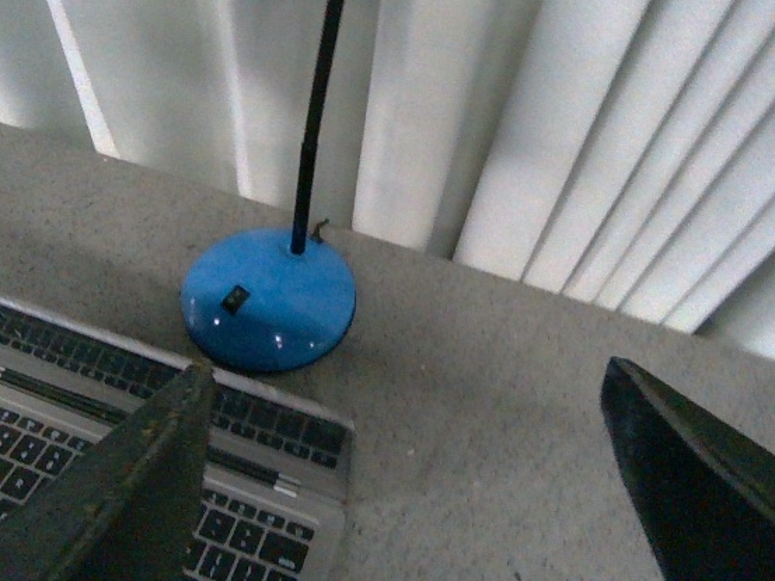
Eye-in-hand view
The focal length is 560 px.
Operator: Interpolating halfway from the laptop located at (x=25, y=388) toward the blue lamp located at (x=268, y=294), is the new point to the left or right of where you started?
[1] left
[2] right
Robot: 2
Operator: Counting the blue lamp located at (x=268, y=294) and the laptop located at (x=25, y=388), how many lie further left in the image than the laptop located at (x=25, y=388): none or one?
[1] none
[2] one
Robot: 1
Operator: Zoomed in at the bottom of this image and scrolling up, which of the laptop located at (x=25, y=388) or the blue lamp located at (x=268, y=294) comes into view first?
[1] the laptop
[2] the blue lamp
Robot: 1
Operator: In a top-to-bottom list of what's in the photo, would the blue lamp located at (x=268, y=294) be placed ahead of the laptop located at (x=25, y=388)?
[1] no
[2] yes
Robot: 2
